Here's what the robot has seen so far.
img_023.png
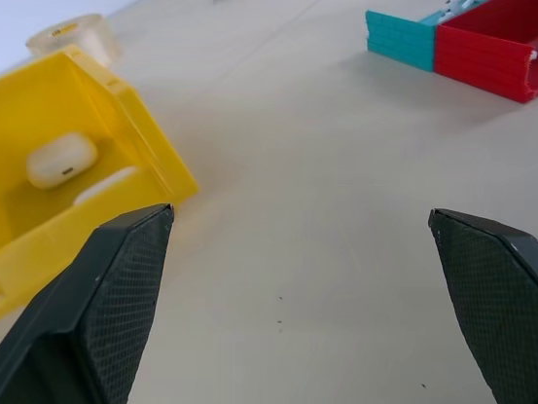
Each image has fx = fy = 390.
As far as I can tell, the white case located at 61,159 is 28.9 centimeters from the camera.
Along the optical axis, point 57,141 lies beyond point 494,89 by 4.2 centimeters.
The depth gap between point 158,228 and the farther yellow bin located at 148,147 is 13.8 centimeters.
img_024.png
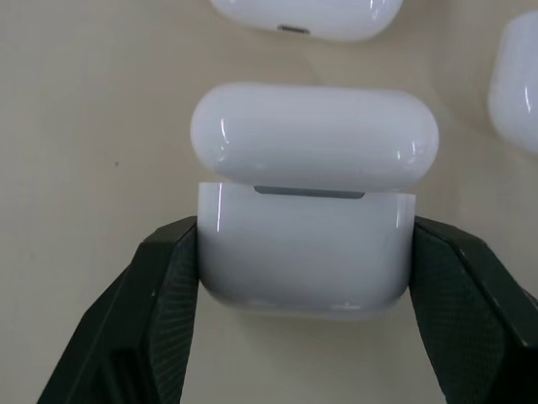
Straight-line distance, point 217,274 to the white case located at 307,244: 2.1 centimeters.
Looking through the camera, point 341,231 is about 8.3 centimeters away.
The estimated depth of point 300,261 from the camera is 8.4 centimeters.
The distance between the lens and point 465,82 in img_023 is 27.4 centimeters.
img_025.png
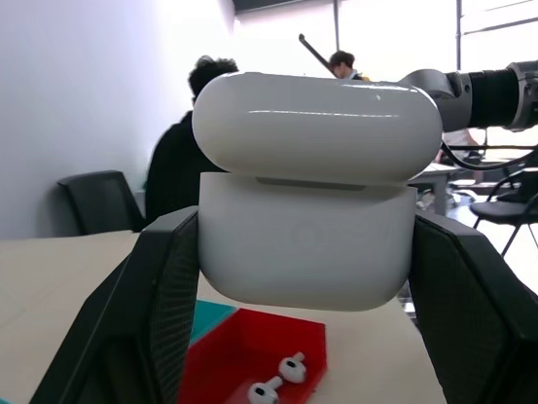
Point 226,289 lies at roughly 9.2 centimeters from the camera.
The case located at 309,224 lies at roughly 8.6 centimeters from the camera.
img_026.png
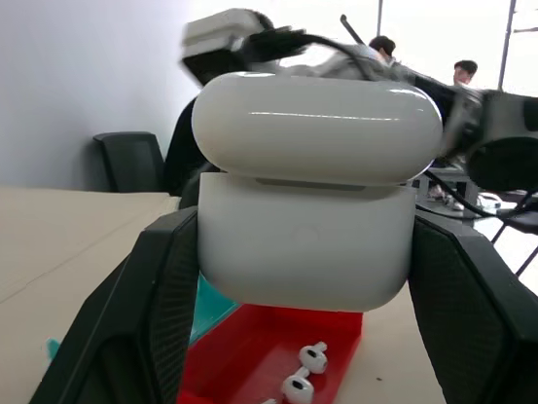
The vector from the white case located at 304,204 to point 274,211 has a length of 0.7 centimeters.
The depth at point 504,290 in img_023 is 7.0 centimeters.
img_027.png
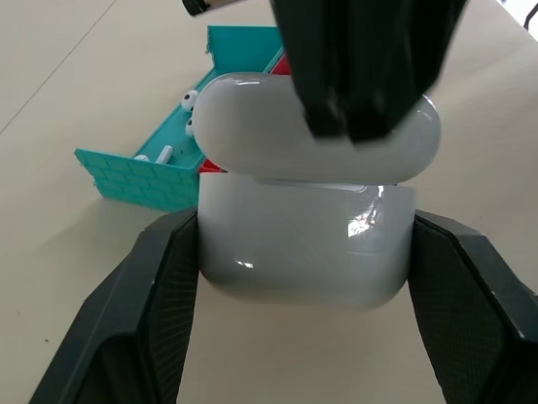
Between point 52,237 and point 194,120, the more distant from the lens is point 52,237.
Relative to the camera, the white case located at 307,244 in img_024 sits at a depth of 8.4 centimeters.
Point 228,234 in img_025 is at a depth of 8.8 centimeters.
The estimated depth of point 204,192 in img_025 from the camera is 9.1 centimeters.
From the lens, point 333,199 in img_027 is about 8.2 centimeters away.
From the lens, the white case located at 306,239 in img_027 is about 8.2 centimeters away.
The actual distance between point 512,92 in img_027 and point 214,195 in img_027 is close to 28.2 centimeters.
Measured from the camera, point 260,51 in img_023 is 42.0 centimeters away.
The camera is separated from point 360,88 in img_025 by 7.6 centimeters.
